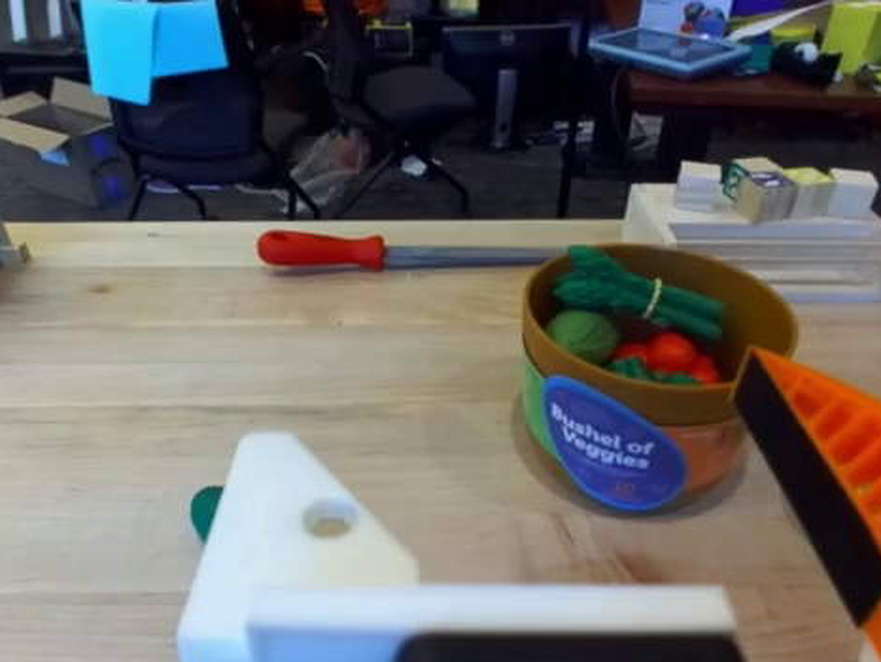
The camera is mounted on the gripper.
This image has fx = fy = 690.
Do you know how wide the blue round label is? About 3.2 in
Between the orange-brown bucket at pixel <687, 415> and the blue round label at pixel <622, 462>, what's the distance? About 1.7 in
